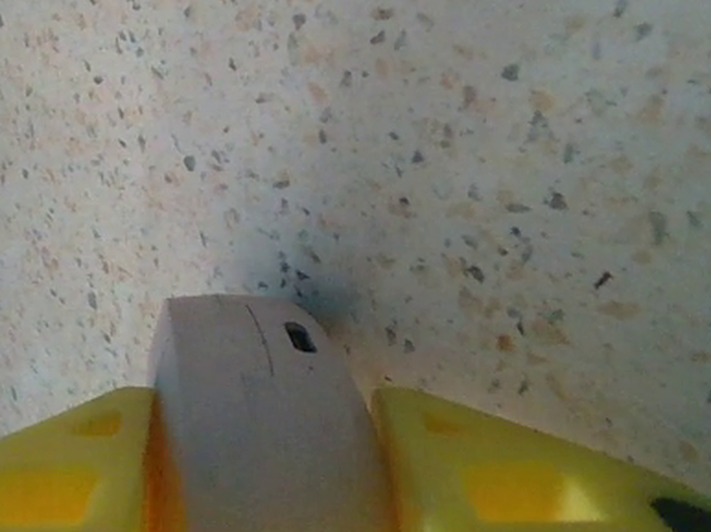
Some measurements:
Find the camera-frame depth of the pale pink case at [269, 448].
7.8 cm
